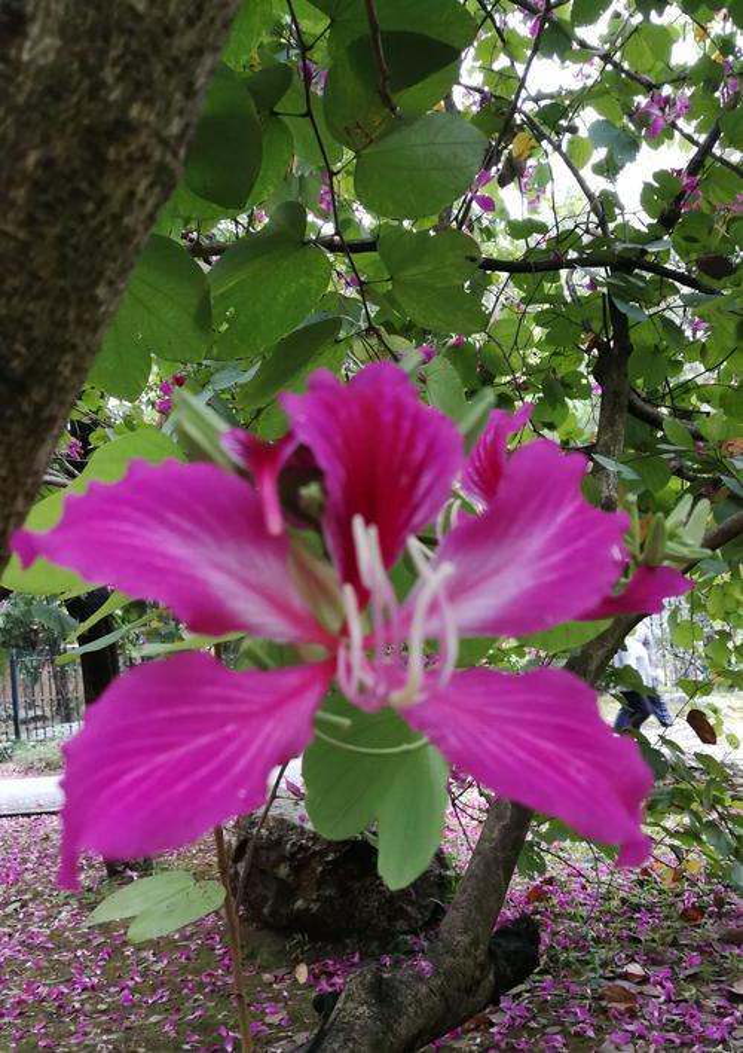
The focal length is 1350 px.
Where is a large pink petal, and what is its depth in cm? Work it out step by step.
Location: (182, 551)
Opposite edges: (21, 530), (324, 634)
Size in pixels = √((324 - 21)² + (634 - 530)²) = 320 px
Physical size ≈ 6.3 cm
Distance = focal length × physical size / size in pixels = 1350 × 6.3 / 320 = 26.6 cm
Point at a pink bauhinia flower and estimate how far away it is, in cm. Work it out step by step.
Location: (346, 613)
Opposite edges: (26, 559), (679, 577)
Size in pixels = √((679 - 26)² + (577 - 559)²) = 653 px
Physical size ≈ 13.0 cm
Distance = focal length × physical size / size in pixels = 1350 × 13.0 / 653 = 26.9 cm
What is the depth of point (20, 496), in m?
0.300
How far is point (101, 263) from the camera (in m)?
0.298
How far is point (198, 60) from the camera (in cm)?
30.4
